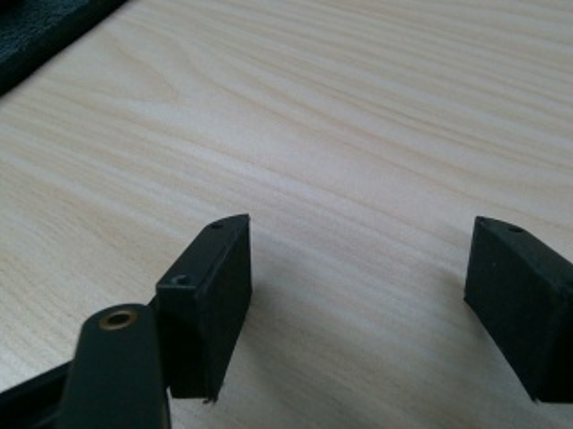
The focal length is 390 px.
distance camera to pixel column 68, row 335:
11 cm.
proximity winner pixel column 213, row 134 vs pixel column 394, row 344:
Pixel column 394, row 344.
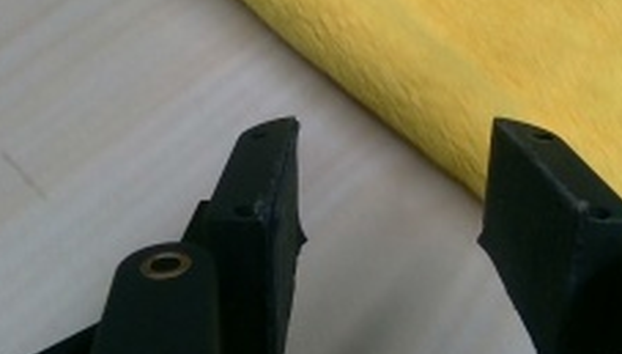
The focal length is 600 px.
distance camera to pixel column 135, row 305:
6 cm.
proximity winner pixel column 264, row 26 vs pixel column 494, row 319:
Pixel column 494, row 319.
